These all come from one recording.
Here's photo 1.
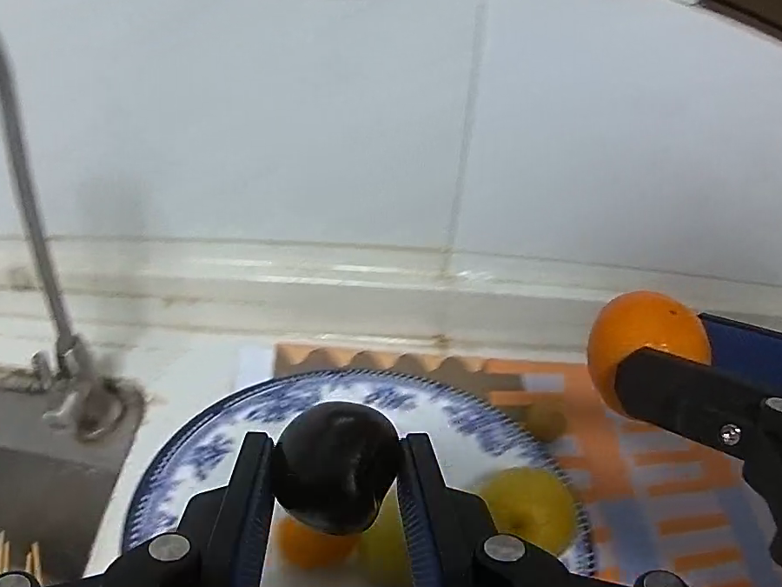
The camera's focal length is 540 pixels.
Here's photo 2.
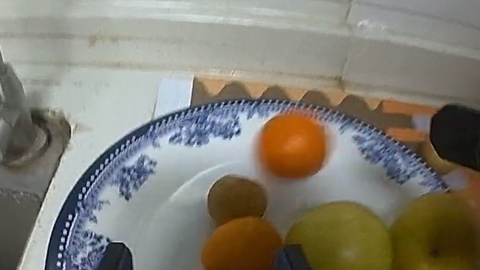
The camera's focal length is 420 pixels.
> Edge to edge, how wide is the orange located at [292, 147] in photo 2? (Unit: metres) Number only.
0.039
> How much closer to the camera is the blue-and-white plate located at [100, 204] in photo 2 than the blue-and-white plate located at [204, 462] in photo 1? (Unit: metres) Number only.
0.054
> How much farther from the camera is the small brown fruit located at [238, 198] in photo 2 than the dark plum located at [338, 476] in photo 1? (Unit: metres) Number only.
0.085
